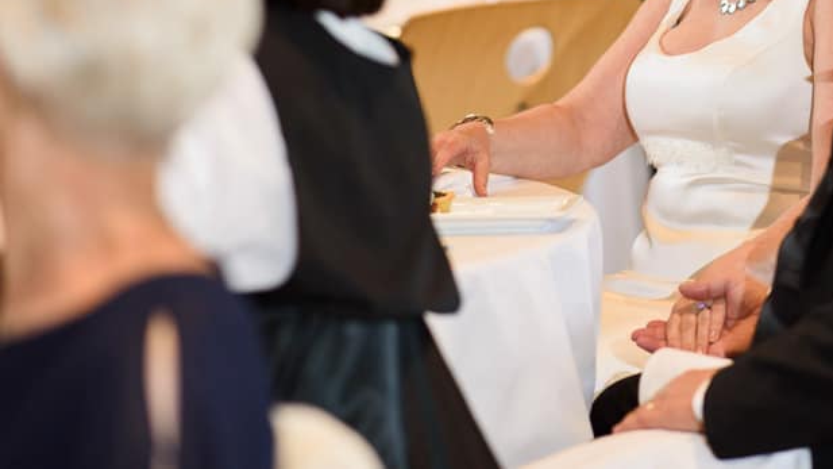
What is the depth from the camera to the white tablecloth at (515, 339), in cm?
374.4
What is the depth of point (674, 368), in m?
3.68
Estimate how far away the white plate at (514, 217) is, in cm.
396.2
